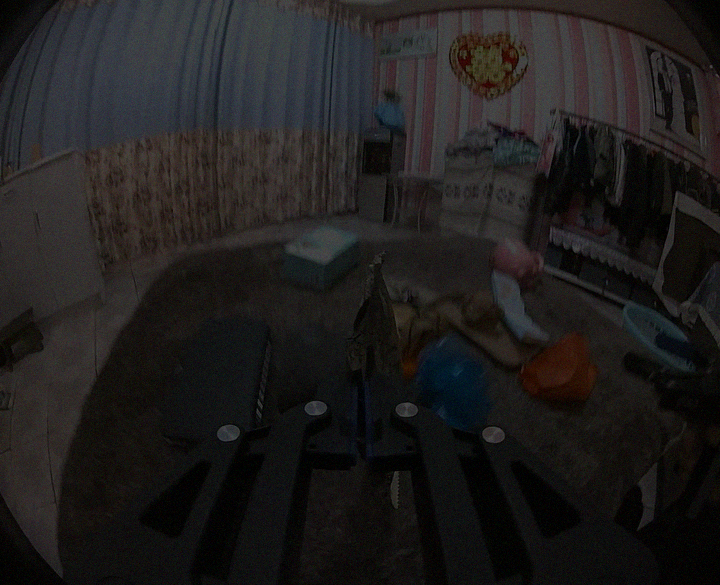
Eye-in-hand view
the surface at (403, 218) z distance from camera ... 2.9 m
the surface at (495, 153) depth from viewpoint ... 1.8 m
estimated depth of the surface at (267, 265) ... 0.4 m
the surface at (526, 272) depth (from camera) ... 0.4 m
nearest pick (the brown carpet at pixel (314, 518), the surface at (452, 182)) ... the brown carpet at pixel (314, 518)
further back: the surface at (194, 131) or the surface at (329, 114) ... the surface at (329, 114)
